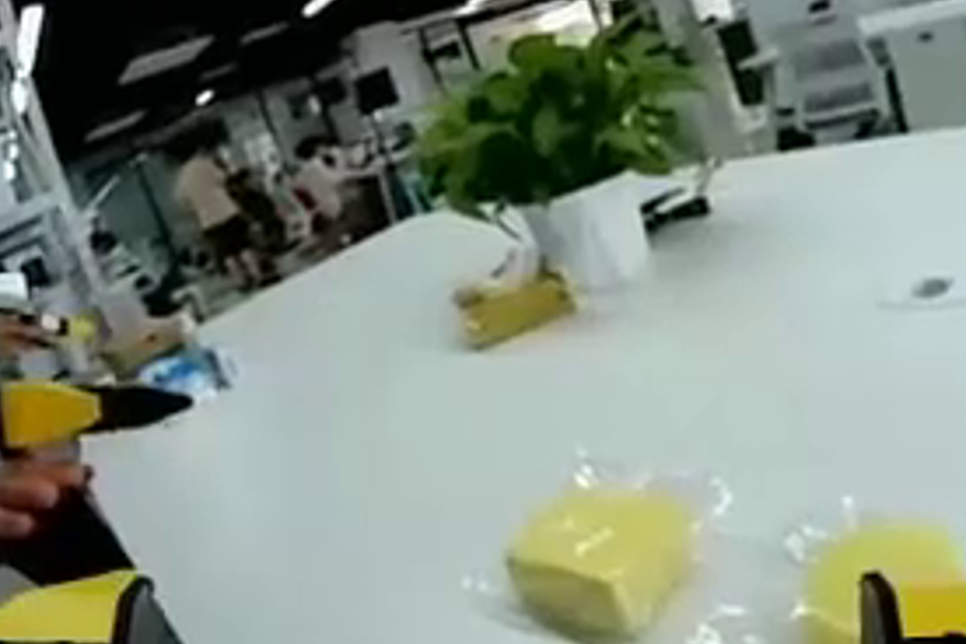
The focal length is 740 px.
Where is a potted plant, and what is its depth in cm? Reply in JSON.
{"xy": [544, 141], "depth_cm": 80.4}
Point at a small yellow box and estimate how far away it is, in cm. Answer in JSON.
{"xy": [596, 561], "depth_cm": 36.5}
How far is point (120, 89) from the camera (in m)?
5.316
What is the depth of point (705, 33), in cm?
526.8
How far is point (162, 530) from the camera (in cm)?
67.1
